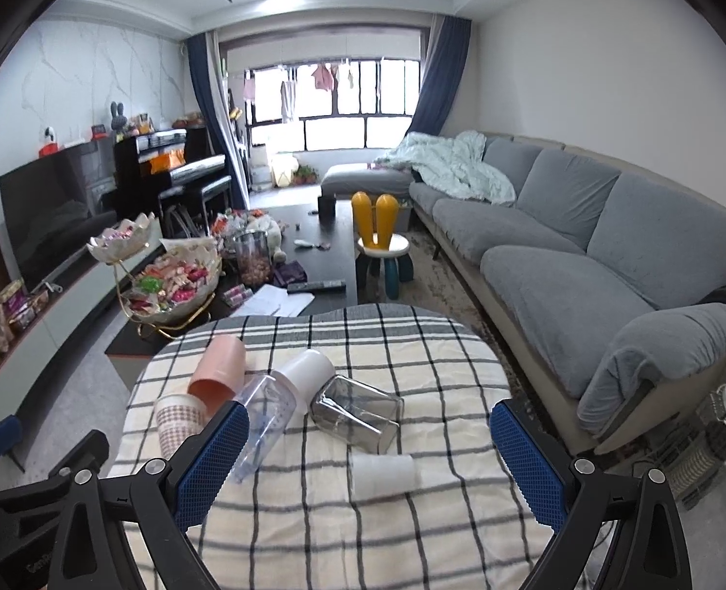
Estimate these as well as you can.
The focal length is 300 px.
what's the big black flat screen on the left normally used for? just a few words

watching shows and movies

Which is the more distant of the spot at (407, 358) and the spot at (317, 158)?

The spot at (317, 158).

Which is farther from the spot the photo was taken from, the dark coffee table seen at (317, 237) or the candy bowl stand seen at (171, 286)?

The dark coffee table.

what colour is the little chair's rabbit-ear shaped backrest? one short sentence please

the backrest is yellow.

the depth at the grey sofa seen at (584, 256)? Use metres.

About 1.04 meters.

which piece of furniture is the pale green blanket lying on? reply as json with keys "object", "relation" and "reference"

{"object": "pale green blanket", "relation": "on", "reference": "grey sofa"}

